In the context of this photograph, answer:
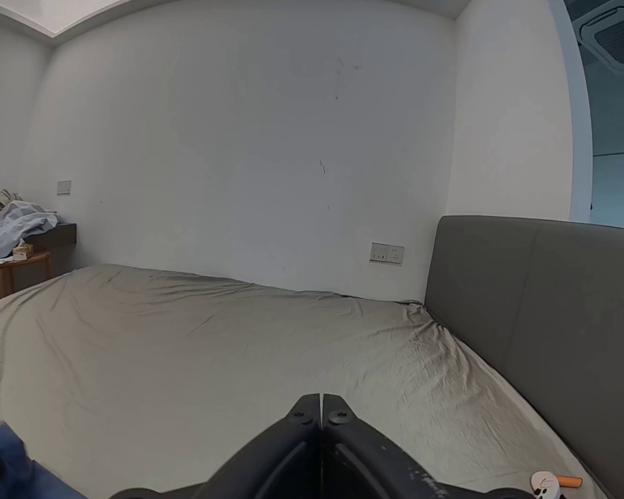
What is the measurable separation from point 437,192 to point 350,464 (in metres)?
1.458

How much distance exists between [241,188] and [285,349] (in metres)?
0.892

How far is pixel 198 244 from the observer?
1381 millimetres

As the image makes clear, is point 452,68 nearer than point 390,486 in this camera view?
No

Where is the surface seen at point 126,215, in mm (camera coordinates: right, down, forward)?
(-1099, -226, 1373)

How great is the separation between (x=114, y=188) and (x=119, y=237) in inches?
11.95

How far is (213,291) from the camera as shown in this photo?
46.98 inches

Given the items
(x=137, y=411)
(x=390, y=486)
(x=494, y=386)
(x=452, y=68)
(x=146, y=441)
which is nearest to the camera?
(x=390, y=486)

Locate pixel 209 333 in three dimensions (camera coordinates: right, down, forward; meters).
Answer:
(-0.324, 0.257, 0.783)

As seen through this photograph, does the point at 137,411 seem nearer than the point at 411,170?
Yes

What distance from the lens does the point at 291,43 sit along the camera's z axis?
1.247 metres

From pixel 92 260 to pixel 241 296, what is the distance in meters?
1.167

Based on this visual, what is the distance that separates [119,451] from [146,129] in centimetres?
159.9

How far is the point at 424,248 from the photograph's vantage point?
1346mm

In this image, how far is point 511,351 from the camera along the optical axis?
0.599 meters

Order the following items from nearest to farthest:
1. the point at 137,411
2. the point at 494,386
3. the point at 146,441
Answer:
the point at 146,441 < the point at 137,411 < the point at 494,386

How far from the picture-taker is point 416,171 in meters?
1.309

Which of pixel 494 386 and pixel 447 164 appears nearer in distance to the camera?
pixel 494 386

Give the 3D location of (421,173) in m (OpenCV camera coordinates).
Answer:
(0.559, -0.407, 1.308)

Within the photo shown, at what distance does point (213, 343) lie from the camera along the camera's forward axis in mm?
723

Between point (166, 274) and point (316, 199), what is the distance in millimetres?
899

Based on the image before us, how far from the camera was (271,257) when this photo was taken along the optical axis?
1.381 metres

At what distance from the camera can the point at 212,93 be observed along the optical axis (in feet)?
4.228
